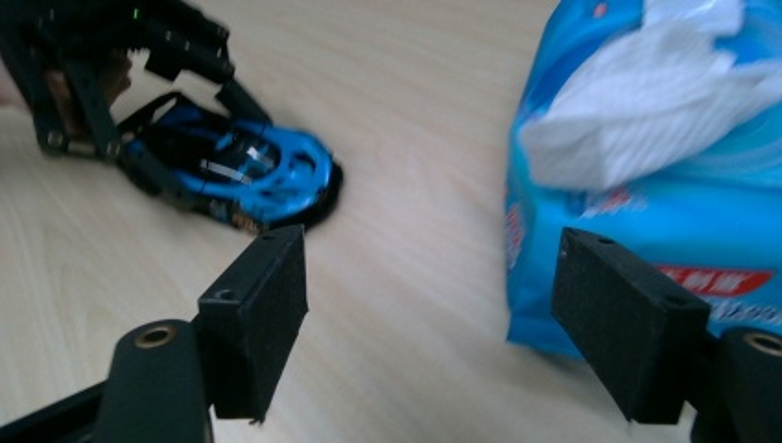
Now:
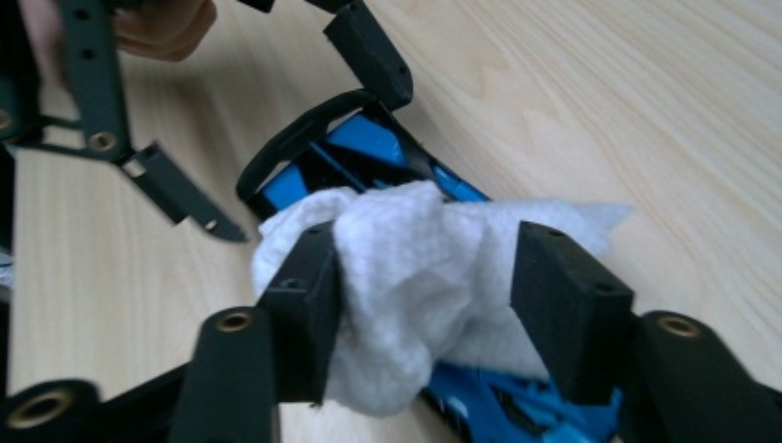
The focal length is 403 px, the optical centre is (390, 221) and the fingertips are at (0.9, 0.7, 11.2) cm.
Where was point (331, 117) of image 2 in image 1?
[154, 102]
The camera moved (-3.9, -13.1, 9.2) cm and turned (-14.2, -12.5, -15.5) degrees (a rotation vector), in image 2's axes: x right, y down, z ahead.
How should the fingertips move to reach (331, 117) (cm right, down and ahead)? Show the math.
Same point in image 1: (154, 102)
Lens distortion: small
Corrected for the turn = (154, 102) rotated by (14.2, 12.5, 15.5) degrees = (292, -51)
Parallax in y = -51 - 117 = -168 px
Pixels from centre = -51 - 221 = -272 px
Depth = (focal length * move down - pixels from centre * move ahead) / parallax = (403 * (-13.1) - (-272) * 9.2) / (-168) = (-5279.3 - (-2502.4)) / (-168) = -2776.9 / (-168) = 16.5 cm
Right of the camera = (x - centre x) * depth / focal length = (331 - 390) * 16.5 / 403 = -2.4 cm
Down from the camera = (y - centre y) * depth / focal length = (117 - 221) * 16.5 / 403 = -4.3 cm
From the fingertips = (right, down, depth) - fingertips = (-2.4, -4.3, 16.5) - (0.9, 0.7, 11.2) = (-3.3, -5.0, 5.3) cm
Is that point where the fingertips would close? no
